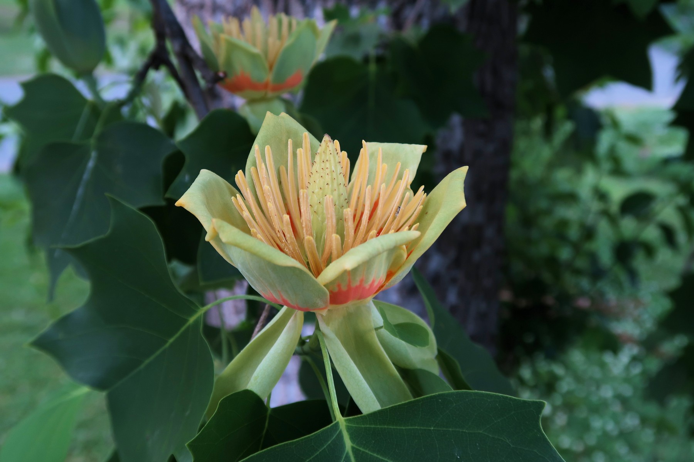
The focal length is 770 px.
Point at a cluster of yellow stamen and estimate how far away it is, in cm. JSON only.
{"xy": [325, 202], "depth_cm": 16.9}
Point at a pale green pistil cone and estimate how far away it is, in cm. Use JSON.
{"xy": [327, 193], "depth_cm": 17.7}
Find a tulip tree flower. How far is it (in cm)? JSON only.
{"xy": [326, 252], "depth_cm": 17.5}
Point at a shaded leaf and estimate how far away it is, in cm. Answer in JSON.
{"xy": [89, 183], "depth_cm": 24.7}
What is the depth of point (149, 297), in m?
0.194
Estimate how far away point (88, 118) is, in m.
0.276
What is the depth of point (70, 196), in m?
0.248
